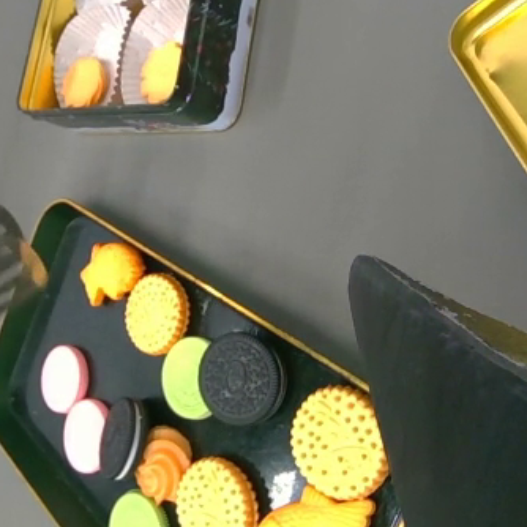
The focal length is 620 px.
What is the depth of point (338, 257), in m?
0.313
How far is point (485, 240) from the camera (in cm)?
26.4
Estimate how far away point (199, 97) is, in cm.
35.5
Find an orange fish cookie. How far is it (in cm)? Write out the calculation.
Position in the image: (114, 270)
Edges: (103, 245), (121, 297)
Apparent size = √((121 - 103)² + (297 - 245)²) = 55 px
True size ≈ 3.6 cm
Depth = focal length · true size / apparent size = 620 · 3.6 / 55 = 40.6 cm
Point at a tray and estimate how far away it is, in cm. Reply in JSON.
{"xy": [59, 314], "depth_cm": 45.6}
